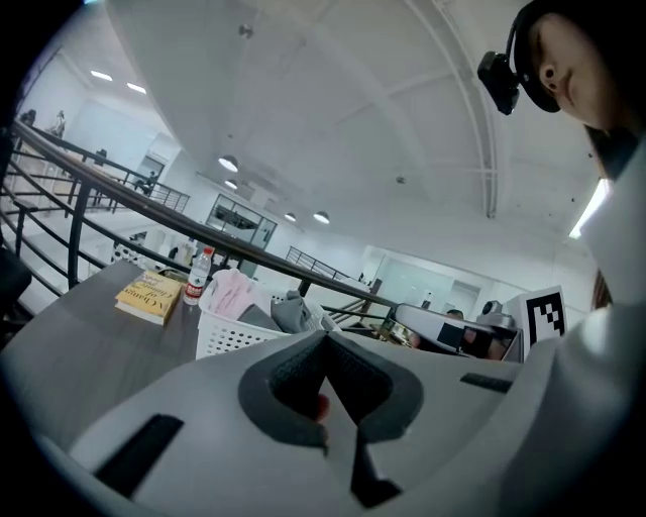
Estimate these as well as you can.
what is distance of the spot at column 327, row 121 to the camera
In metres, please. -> 2.47 m
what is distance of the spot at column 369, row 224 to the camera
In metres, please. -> 4.46 m
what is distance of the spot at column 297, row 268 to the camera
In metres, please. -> 0.94 m
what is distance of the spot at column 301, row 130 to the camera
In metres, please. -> 2.85 m
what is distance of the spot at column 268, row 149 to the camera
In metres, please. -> 3.66 m
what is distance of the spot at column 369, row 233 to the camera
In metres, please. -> 4.42 m
